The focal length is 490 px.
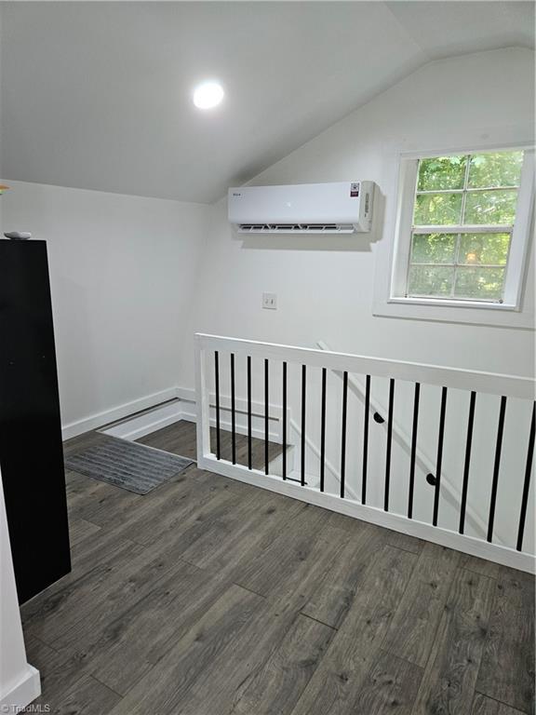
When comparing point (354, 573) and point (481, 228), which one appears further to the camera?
point (481, 228)

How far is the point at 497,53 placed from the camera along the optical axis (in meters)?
2.67

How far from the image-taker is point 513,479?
3.07 meters

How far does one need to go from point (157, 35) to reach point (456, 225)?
205 cm

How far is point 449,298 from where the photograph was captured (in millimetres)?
3174

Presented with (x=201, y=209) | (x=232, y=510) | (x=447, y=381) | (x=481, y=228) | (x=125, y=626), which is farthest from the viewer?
(x=201, y=209)

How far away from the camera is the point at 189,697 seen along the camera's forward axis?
152 cm

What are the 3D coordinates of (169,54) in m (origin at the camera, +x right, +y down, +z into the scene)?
(-0.41, -1.26, 2.04)

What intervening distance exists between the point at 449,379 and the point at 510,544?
68.4 inches

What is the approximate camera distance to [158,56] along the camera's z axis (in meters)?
2.03

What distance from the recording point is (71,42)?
5.88ft

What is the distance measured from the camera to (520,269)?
2.84 m

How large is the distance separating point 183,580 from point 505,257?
8.36 ft

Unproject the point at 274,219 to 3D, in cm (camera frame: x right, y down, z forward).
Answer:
(4, -93, 330)

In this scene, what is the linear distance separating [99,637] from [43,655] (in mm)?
182

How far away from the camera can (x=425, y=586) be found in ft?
6.57

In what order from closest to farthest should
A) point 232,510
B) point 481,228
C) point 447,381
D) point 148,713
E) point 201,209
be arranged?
1. point 148,713
2. point 447,381
3. point 232,510
4. point 481,228
5. point 201,209

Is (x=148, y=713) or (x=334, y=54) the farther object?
(x=334, y=54)

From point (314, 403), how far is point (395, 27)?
2.31 metres

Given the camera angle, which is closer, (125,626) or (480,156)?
(125,626)

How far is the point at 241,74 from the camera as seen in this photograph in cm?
232

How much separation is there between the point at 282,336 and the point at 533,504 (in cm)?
195

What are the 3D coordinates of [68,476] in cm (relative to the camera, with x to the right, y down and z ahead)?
(-118, 70, 289)
